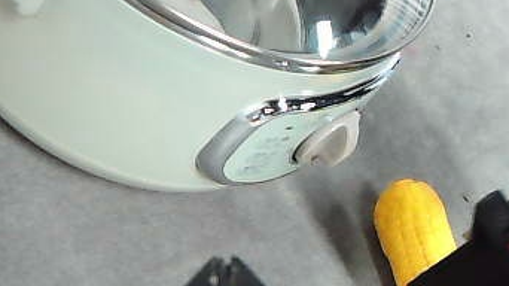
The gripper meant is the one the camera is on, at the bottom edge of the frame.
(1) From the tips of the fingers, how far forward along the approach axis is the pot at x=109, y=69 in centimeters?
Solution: Only counting the approach direction, the pot is forward of the fingertip plane by 15.3 centimetres.
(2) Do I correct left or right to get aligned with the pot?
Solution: The pot is positioned to the gripper's left.
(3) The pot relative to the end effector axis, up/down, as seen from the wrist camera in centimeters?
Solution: The TCP, moving up or down in the tool frame to center on the pot, needs to go 0.4 centimetres up.
